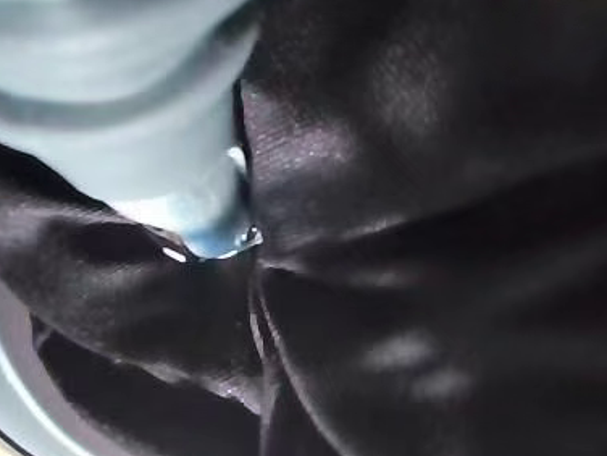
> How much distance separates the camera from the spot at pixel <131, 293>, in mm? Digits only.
105
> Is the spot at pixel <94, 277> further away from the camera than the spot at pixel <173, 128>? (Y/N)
Y
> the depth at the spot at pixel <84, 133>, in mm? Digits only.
63
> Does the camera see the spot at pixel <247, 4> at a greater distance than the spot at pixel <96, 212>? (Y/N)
N
